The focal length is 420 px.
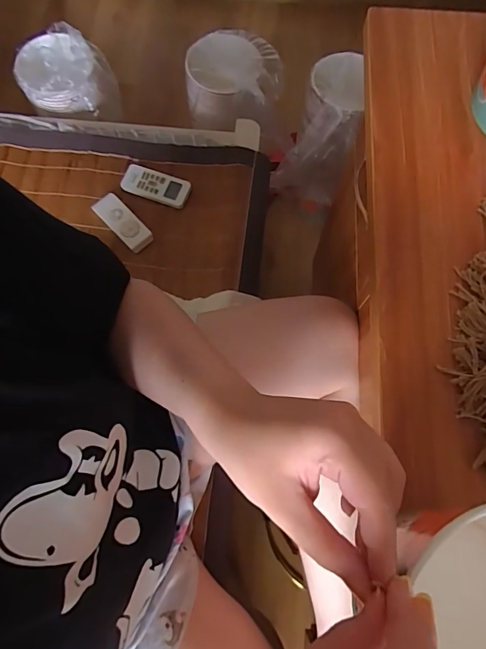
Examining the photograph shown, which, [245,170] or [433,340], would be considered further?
[245,170]

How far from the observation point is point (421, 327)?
1.268ft

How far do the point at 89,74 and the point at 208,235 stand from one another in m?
0.412

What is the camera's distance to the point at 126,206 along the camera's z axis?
0.782 m

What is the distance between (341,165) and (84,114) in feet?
1.824

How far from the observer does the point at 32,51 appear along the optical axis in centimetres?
84.9

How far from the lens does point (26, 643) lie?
26.0 centimetres

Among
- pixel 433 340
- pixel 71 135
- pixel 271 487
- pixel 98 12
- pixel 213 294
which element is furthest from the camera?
pixel 98 12

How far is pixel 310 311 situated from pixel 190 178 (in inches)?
15.22

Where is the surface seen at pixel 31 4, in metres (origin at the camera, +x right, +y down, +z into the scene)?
(-0.720, -1.089, 1.415)

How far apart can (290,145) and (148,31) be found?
0.852 m

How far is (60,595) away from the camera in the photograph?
0.285m

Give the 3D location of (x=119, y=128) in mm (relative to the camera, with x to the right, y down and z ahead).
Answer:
(-247, -393, 838)

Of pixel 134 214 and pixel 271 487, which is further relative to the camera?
pixel 134 214

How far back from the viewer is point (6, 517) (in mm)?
260

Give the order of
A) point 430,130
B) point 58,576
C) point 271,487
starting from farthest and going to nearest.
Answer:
point 430,130, point 58,576, point 271,487

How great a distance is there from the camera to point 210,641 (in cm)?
52.8

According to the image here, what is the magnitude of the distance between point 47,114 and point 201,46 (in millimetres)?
346

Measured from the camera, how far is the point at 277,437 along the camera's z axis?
0.773 feet

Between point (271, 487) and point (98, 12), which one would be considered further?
point (98, 12)

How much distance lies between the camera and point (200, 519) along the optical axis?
652mm

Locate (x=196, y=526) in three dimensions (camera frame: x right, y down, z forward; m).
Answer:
(-0.070, 0.306, 0.643)

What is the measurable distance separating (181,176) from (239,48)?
1.005 feet
